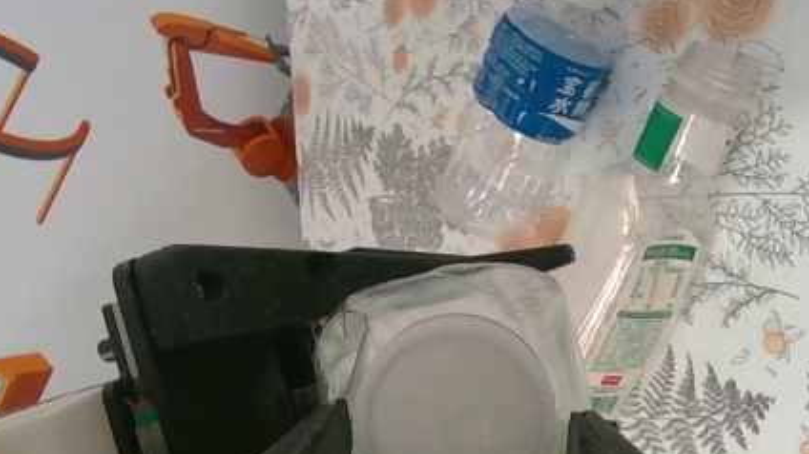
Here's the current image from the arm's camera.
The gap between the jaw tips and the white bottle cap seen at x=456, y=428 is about 3 cm.
